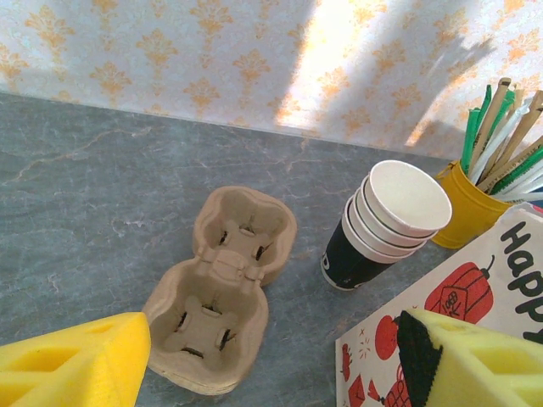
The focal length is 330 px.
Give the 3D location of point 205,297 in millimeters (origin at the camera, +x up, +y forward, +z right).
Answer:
(-93, 335, -62)

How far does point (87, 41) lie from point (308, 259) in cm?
44.0

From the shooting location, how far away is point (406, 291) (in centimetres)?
26.6

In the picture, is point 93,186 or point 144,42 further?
point 144,42

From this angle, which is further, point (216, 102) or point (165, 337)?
point (216, 102)

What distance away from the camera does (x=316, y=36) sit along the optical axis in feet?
1.646

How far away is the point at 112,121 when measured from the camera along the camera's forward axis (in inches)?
20.11

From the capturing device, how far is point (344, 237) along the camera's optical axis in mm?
361

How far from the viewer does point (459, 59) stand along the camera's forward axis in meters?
0.551

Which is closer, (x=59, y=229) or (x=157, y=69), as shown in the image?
(x=59, y=229)

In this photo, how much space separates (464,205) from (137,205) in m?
0.444

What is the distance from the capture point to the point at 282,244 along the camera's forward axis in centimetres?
36.3

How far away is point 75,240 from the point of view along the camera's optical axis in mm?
378

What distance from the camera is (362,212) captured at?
12.86 inches

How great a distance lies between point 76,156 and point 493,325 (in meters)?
0.488

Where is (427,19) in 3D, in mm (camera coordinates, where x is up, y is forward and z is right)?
(277, 496, 240)

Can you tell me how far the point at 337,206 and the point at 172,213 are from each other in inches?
9.70
